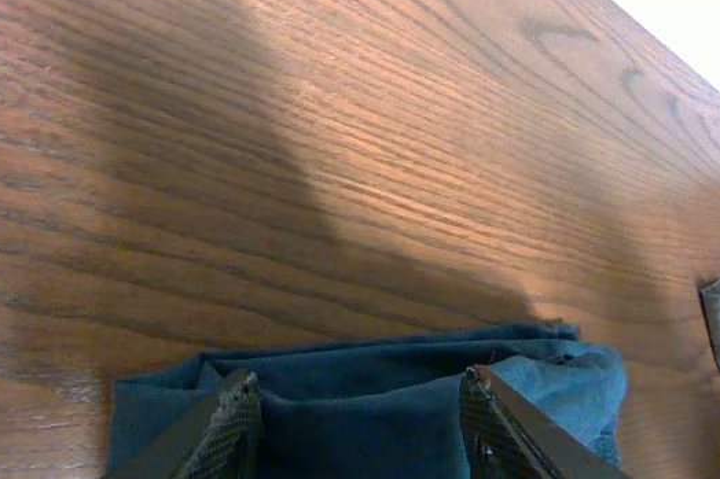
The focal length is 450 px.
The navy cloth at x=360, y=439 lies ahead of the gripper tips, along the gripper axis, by 3 centimetres.
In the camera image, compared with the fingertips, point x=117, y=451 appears lower.
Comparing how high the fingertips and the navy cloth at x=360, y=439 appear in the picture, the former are higher.
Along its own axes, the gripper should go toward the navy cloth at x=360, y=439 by 0 centimetres to the right and 5 centimetres down.
